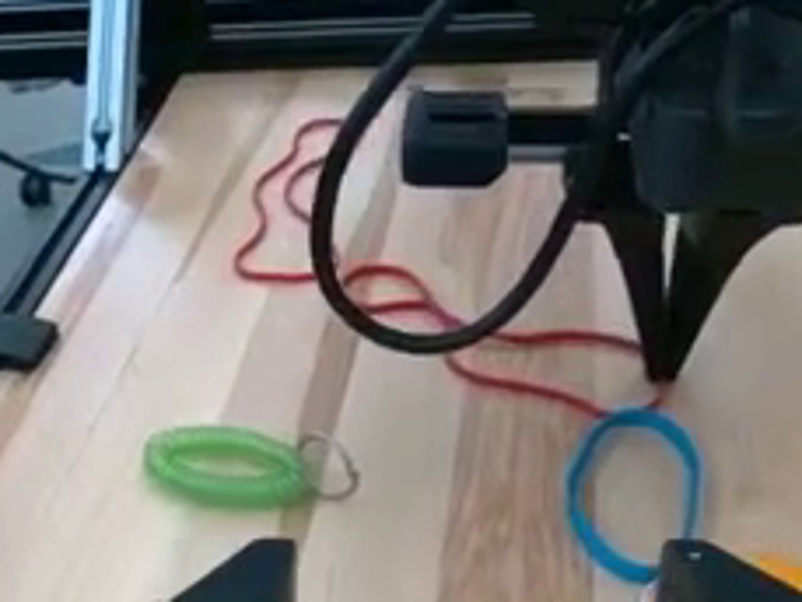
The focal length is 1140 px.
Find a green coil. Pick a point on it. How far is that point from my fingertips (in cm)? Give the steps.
Where the fingertips would meet: pixel (478, 583), depth ≈ 10.9 cm
Green coil: pixel (222, 467), depth ≈ 39.3 cm
Ahead = object depth - fingertip depth = 39.3 - 10.9 = 28.4 cm
Right of the fingertips ≈ -6.1 cm
Down from the fingertips ≈ 0.8 cm
Total distance = √(ahead² + right² + down²) = √(28.4² + (-6.1)² + 0.8²) = 29.1 cm
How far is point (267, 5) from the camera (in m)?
0.661
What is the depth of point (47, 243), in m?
0.521
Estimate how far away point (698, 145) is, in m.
0.298
